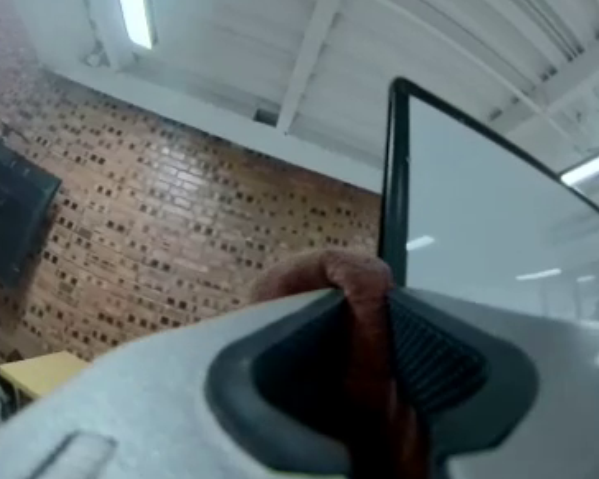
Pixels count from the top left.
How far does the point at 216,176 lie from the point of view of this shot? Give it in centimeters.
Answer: 174.0 cm.
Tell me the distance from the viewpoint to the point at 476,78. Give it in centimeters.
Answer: 110.7 cm.
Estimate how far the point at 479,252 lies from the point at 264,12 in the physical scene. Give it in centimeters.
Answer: 168.5 cm.
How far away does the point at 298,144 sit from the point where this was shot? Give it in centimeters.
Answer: 193.9 cm.
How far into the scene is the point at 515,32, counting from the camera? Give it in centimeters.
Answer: 72.1 cm.
